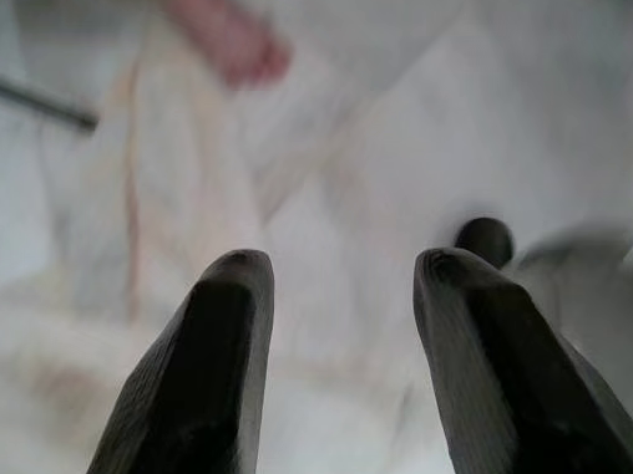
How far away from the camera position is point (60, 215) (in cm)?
75.9

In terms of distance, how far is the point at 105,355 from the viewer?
2.338 feet

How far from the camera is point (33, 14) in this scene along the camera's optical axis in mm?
834

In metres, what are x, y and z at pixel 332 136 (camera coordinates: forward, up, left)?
(0.659, 0.132, -0.020)

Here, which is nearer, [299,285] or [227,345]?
[227,345]

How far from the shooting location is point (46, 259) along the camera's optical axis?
761 millimetres

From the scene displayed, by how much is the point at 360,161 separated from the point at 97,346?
45.3 centimetres

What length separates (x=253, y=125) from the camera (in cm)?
68.3

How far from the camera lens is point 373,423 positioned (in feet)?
2.055

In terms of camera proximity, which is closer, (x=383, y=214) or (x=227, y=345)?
(x=227, y=345)

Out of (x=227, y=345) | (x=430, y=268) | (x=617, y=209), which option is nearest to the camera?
(x=227, y=345)

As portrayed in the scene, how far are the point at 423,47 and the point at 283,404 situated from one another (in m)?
0.492

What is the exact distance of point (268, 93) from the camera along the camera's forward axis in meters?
0.681

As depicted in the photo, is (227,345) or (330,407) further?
(330,407)

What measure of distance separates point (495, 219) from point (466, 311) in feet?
1.886

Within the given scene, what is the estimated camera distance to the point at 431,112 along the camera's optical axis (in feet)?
2.095

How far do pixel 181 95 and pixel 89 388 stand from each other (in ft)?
1.451

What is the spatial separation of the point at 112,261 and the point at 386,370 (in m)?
0.411

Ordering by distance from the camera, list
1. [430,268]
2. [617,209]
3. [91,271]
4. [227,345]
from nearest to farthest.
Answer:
[227,345], [430,268], [617,209], [91,271]

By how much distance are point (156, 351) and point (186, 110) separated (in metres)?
0.695

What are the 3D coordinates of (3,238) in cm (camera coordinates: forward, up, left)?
(79.4, -0.2, 50.0)

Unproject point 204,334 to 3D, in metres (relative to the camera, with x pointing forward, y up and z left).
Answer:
(0.066, -0.013, 0.015)

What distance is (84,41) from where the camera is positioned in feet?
2.617
